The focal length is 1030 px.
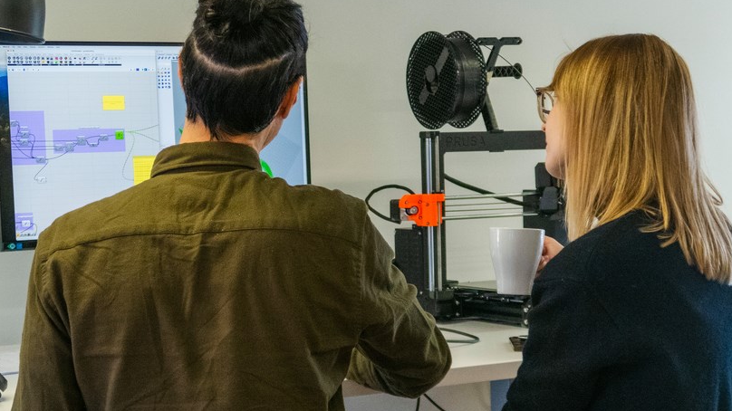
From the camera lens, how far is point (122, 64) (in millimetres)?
1915

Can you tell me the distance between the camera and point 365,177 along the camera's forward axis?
2.43 metres

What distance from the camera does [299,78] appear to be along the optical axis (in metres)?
1.22

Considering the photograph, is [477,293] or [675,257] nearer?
[675,257]

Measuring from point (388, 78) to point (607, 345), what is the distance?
55.1 inches

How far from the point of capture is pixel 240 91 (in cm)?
115

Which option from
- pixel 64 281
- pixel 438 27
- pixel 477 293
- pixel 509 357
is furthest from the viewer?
pixel 438 27

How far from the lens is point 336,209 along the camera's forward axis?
116cm

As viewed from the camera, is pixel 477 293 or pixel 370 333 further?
pixel 477 293

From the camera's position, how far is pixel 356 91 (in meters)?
2.41

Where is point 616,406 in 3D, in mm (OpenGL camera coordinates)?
(284, -227, -1166)

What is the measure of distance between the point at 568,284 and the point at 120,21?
133 centimetres

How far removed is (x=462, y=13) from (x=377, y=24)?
23cm

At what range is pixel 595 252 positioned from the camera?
116 cm

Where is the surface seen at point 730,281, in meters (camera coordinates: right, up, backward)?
(0.43, -0.09, -1.23)

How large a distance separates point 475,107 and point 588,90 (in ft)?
2.49

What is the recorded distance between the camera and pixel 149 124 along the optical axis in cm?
194

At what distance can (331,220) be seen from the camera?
115 centimetres

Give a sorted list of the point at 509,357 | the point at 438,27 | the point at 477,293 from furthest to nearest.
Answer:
1. the point at 438,27
2. the point at 477,293
3. the point at 509,357

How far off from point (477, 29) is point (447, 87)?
22.7 inches

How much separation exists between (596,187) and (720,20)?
1.79 metres

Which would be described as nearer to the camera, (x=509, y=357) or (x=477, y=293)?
(x=509, y=357)

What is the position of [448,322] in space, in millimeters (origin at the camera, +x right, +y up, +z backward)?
(169, -239, -2097)
